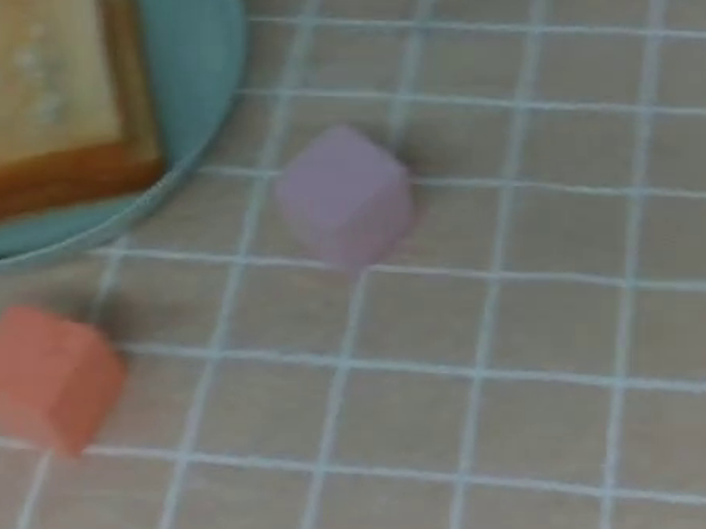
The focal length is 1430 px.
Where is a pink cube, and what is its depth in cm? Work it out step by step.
Location: (345, 184)
Endpoints: (300, 152), (393, 245)
Size in the image = √((393 - 300)² + (245 - 152)²) = 132 px
Physical size ≈ 4.8 cm
Distance = focal length × physical size / size in the image = 1430 × 4.8 / 132 = 52.0 cm
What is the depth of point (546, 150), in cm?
54.3
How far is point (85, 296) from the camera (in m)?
0.529
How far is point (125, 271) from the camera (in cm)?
53.4
